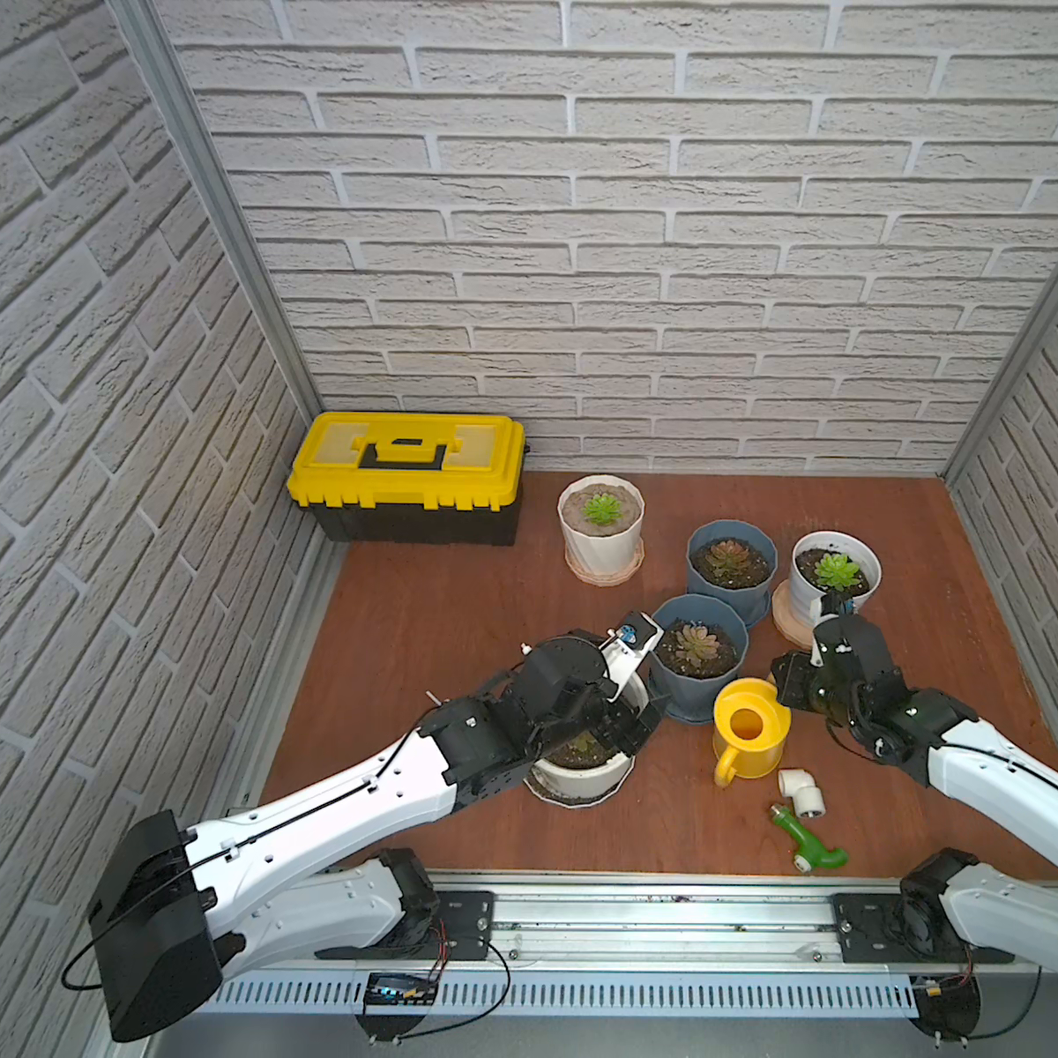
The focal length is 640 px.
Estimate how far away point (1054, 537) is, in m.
0.977
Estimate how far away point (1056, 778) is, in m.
0.511
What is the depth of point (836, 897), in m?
0.775
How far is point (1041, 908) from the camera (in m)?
0.555
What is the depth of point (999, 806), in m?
0.526
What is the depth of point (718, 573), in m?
0.983
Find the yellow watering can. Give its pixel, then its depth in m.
(748, 736), 0.788 m
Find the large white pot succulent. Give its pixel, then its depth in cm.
(578, 772), 73.4 cm
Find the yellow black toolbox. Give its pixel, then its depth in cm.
(456, 480), 102.4 cm
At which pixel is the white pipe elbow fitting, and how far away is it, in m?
(808, 797), 0.826 m
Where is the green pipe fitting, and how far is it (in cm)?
(811, 852), 80.1 cm
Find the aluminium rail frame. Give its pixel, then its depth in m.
(729, 949), 0.757 m
